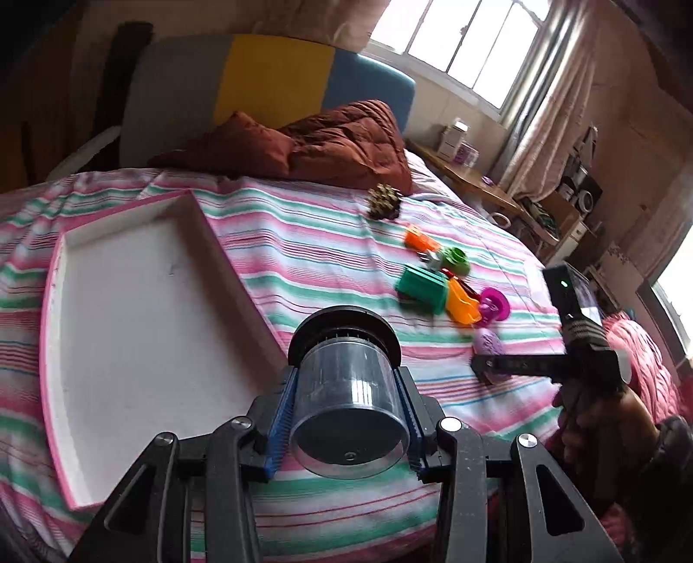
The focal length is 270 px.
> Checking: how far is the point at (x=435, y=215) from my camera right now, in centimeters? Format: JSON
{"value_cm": 54.5}
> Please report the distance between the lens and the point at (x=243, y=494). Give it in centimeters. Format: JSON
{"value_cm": 4.7}
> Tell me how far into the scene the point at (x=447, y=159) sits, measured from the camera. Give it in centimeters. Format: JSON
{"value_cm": 107.5}
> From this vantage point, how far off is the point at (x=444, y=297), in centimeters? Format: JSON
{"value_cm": 29.4}
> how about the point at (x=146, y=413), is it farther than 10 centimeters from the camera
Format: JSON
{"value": true}
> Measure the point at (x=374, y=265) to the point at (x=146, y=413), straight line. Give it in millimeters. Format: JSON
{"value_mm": 293}
